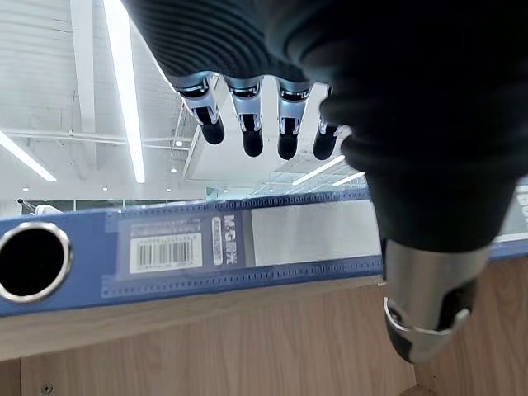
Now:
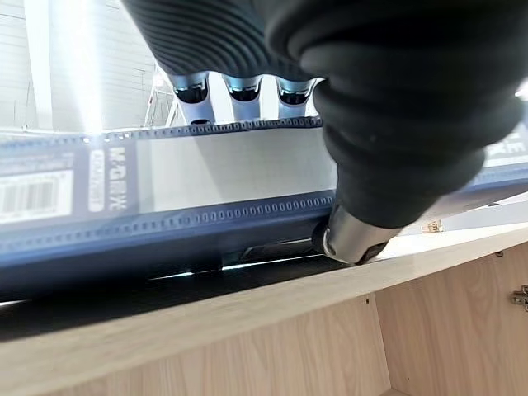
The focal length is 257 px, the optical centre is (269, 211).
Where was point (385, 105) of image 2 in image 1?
on the gripper
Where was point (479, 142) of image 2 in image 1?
on the gripper
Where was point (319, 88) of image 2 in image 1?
on the gripper
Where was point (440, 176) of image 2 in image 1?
on the gripper
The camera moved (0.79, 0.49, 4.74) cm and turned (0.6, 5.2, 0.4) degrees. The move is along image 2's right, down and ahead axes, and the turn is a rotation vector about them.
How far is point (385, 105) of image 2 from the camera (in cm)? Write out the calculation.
In image 1: it moves with the camera, so can't triangulate
Estimated depth ≈ 5.2 cm
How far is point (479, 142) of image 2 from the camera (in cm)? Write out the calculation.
In image 1: it moves with the camera, so can't triangulate
Estimated depth ≈ 5.6 cm
